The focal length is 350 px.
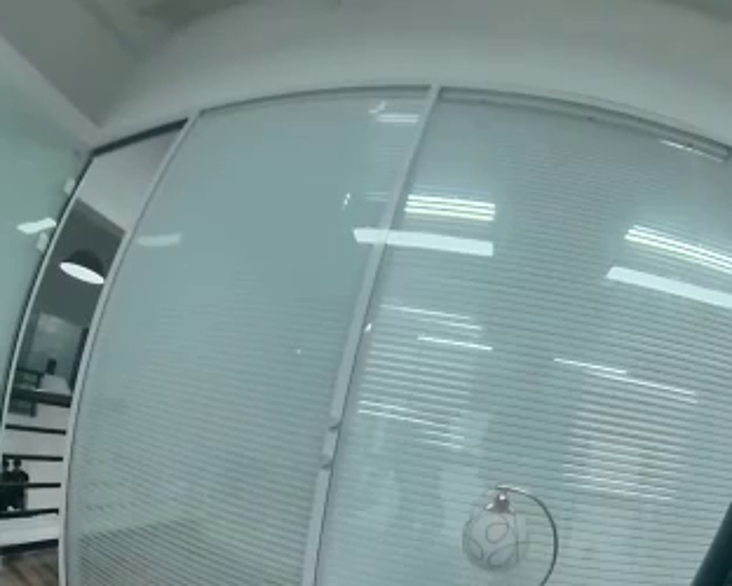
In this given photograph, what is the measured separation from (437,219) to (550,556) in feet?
3.10

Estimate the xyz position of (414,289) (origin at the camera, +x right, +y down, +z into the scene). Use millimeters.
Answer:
(124, -11, 959)

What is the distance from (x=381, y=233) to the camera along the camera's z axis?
1.06m

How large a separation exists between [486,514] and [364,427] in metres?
0.39

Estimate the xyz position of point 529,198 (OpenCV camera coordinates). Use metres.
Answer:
(0.446, -0.297, 0.978)

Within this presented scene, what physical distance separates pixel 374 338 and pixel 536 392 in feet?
1.43

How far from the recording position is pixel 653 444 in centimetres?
58.3

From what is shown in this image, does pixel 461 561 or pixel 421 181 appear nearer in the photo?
pixel 461 561

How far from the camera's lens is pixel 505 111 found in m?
1.17

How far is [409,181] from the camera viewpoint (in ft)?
3.70

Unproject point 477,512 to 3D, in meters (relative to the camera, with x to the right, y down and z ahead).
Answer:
(0.187, 0.398, 0.540)

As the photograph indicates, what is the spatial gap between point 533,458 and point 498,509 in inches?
8.47

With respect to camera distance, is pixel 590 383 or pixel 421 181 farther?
pixel 421 181

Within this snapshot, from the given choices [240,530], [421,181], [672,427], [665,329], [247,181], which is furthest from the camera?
[247,181]

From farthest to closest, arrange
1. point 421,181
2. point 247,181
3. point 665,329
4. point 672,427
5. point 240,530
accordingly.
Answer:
point 247,181, point 421,181, point 240,530, point 665,329, point 672,427

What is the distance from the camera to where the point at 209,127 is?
1.64 m

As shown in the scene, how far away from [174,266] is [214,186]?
33.0 cm

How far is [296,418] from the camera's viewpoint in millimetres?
915

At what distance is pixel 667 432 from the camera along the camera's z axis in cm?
58.1

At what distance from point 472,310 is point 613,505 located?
600 mm

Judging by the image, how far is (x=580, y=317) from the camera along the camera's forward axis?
0.78 metres

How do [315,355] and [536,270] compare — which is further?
[315,355]

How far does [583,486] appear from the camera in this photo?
60.4cm
